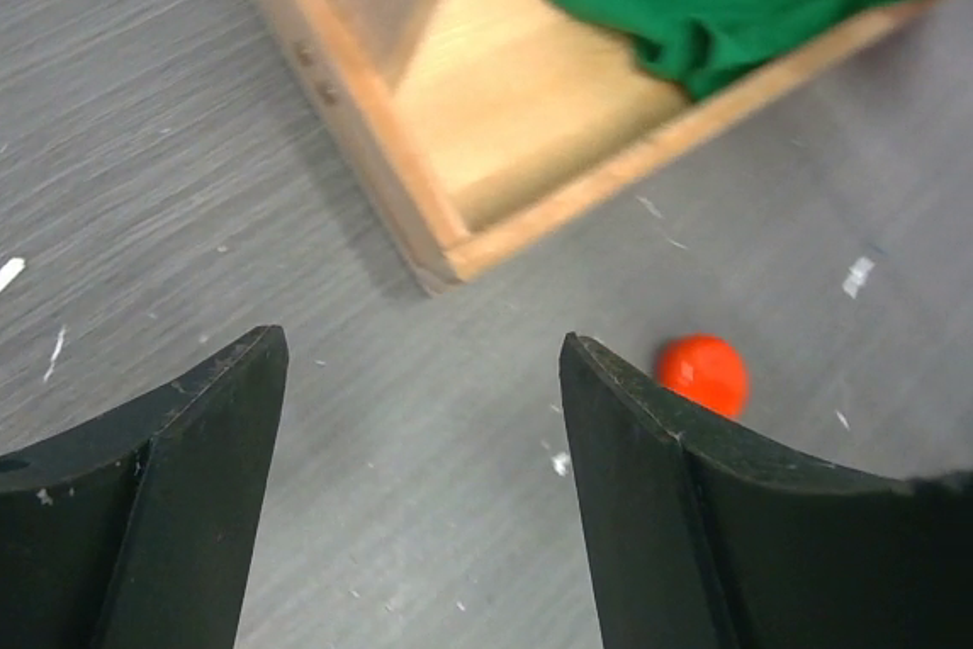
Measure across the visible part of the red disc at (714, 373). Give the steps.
Real size ≈ 4.9 cm
Endpoints: (663, 349), (747, 390)
Size in the image = sqrt((747 - 663)^2 + (390 - 349)^2) = 93 px
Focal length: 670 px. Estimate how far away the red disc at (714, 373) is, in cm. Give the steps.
Distance from the camera = focal length * real size / size in the image = 670 * 4.9 / 93 = 35.3 cm
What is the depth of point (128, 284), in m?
0.30
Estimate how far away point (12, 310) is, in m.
0.28
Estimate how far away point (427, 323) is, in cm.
33.0
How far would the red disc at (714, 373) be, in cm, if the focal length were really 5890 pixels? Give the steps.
Distance from the camera = focal length * real size / size in the image = 5890 * 4.9 / 93 = 310.3 cm
